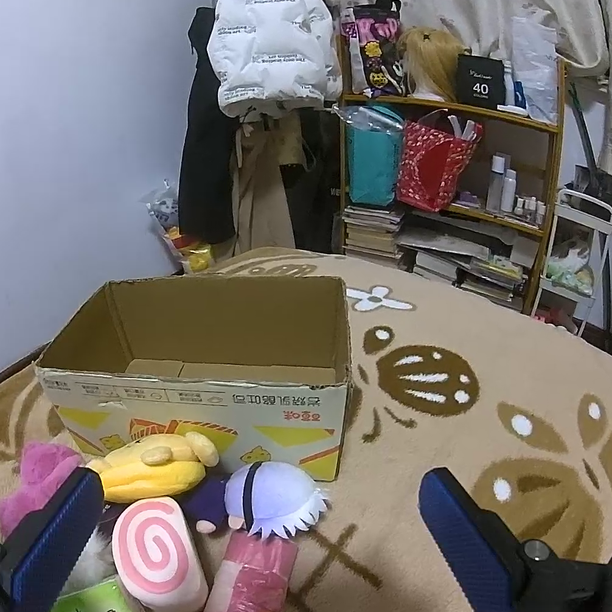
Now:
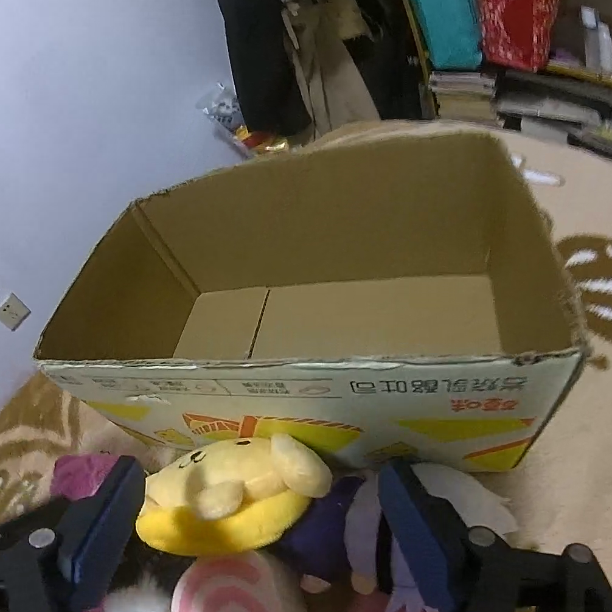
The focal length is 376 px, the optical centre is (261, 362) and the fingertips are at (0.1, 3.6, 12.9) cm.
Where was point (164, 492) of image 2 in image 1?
[116, 458]
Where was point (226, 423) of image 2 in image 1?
[157, 426]
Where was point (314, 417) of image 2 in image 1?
[211, 422]
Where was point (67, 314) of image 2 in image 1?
[58, 344]
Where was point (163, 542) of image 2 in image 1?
[112, 490]
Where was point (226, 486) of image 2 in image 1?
[159, 449]
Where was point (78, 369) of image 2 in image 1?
[76, 376]
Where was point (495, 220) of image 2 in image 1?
[337, 332]
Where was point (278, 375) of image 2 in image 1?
[198, 388]
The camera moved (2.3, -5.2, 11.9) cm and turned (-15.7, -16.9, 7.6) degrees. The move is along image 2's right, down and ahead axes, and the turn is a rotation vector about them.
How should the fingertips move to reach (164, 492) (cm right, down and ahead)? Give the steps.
Same point in image 1: (116, 458)
Lens distortion: large, but it has little effect on this depth
Without the rotation = (116, 458) rotated by (15.7, 16.9, -7.6) degrees = (242, 360)
Disparity in y = 360 − 492 = -132 px
Pixels from centre = 360 − 362 = -2 px
Depth = (focal length × move down − pixels from centre × move ahead) / disparity = (376 × (-5.2) − (-2) × 11.9) / (-132) = (-1955.2 − (-23.8)) / (-132) = -1931.4 / (-132) = 14.6 cm
Right of the camera ≈ -4.1 cm
Down from the camera ≈ 5.4 cm
From the fingertips = (right, down, depth) − fingertips = (-4.1, 5.4, 14.6) − (0.1, 3.6, 12.9) = (-4.2, 1.8, 1.7) cm
Would the fingertips close on that exact spot? no
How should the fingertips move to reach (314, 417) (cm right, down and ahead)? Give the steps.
Same point in image 1: (211, 422)
Lens distortion: small
Without the rotation = (211, 422) rotated by (15.7, 16.9, -7.6) degrees = (325, 316)
Disparity in y = 316 − 417 = -101 px
Pixels from centre = 316 − 362 = -46 px
Depth = (focal length × move down − pixels from centre × move ahead) / disparity = (376 × (-5.2) − (-46) × 11.9) / (-101) = (-1955.2 − (-547.4)) / (-101) = -1407.8 / (-101) = 13.9 cm
Right of the camera = (x − centre x) × depth / focal length = (314 − 261) × 13.9 / 376 = 2.0 cm
Down from the camera = (y − centre y) × depth / focal length = (417 − 362) × 13.9 / 376 = 2.0 cm
From the fingertips = (right, down, depth) − fingertips = (2.0, 2.0, 13.9) − (0.1, 3.6, 12.9) = (1.9, -1.6, 1.0) cm
Would the fingertips close on that exact spot? maybe
